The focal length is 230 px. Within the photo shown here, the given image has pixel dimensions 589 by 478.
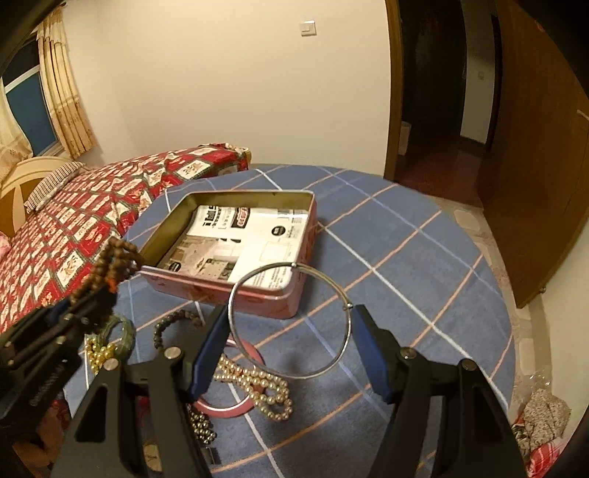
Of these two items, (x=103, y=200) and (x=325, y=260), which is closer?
(x=325, y=260)

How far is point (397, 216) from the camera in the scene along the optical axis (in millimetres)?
280

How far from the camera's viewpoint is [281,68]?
3.270ft

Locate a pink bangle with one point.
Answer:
[235,408]

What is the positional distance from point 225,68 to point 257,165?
2.542 feet

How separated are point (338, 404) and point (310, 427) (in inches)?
1.15

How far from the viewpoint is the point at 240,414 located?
0.483 feet

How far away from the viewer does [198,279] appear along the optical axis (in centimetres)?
20.0

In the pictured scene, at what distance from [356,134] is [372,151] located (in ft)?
0.482

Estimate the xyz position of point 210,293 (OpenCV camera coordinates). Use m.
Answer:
(-0.075, 0.041, 0.208)

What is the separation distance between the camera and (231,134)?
1.436 m

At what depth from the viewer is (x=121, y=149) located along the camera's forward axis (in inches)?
66.59

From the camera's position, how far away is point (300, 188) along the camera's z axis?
1.167 feet

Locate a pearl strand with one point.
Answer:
(258,382)

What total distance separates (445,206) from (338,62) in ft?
3.684

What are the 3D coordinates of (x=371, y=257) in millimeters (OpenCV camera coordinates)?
(96, 8, 245)

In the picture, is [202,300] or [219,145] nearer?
[202,300]

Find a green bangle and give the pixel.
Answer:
(125,330)

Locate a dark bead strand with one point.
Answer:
[172, 319]

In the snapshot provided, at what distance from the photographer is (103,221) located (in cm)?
39.1

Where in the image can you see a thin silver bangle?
[294, 267]

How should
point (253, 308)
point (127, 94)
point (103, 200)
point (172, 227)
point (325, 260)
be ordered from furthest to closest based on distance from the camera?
point (127, 94)
point (103, 200)
point (172, 227)
point (325, 260)
point (253, 308)

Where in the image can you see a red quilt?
[92,213]
